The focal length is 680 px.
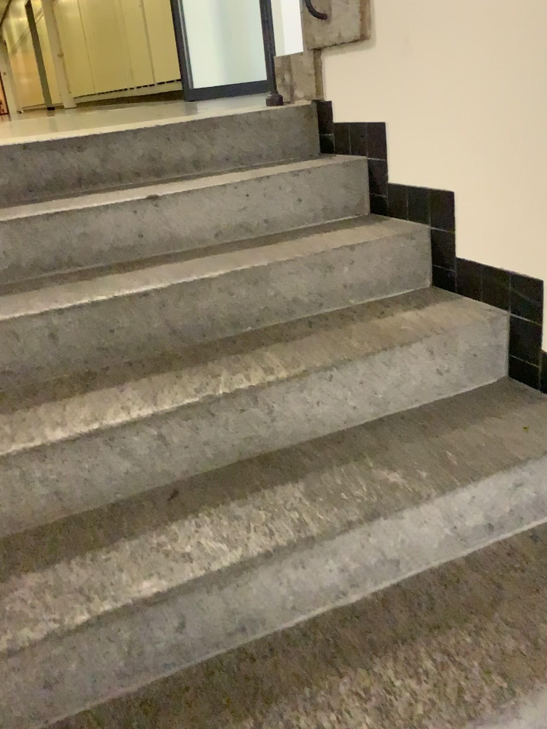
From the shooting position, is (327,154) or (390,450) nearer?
(390,450)

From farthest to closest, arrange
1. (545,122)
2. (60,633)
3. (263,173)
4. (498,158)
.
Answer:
(263,173) → (498,158) → (545,122) → (60,633)

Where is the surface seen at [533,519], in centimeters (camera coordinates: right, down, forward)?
(52, 31, 136)

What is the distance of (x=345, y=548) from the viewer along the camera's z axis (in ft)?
3.89

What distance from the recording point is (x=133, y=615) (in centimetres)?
106

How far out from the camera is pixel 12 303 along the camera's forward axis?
4.88ft

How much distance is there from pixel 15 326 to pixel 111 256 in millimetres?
390

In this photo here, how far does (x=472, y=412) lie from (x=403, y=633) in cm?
54

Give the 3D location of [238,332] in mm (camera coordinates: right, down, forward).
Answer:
(-85, -77, 1621)

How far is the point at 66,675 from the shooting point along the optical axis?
1.04 metres

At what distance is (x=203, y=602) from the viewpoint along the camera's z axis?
1.10m

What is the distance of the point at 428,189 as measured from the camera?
1.72m

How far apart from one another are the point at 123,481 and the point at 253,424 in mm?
280

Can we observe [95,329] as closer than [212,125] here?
Yes

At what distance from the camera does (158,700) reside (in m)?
1.07

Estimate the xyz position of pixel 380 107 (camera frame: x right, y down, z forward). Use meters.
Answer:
(0.29, -0.70, 1.83)

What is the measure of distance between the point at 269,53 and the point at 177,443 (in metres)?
1.53

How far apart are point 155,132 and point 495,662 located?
166 centimetres

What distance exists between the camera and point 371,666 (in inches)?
42.7

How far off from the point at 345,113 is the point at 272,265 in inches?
26.3

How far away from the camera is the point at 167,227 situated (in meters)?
1.78

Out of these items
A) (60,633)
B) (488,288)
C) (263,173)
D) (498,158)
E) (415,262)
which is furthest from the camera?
(263,173)

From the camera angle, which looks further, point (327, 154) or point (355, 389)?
point (327, 154)
